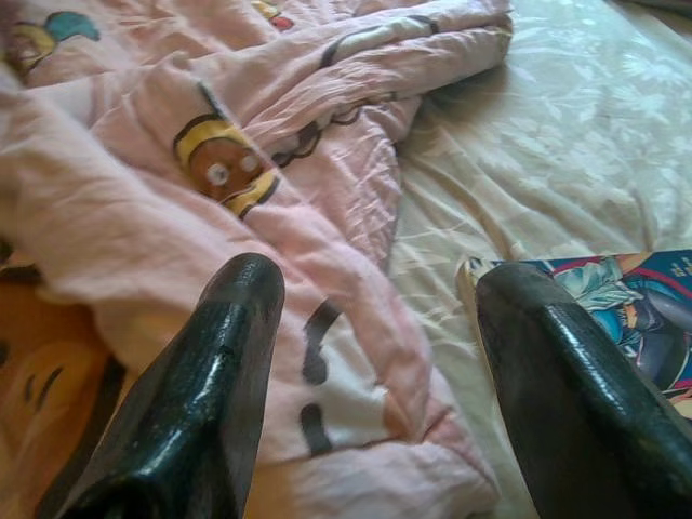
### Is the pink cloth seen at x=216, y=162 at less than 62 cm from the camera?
Yes.

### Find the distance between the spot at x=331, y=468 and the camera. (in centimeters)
16.1 cm.

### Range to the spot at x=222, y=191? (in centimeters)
25.2 cm.

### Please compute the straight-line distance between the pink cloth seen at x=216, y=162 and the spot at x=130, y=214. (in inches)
2.8 in.

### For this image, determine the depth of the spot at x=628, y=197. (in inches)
15.7 in.

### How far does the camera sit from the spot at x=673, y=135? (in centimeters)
49.0 cm.

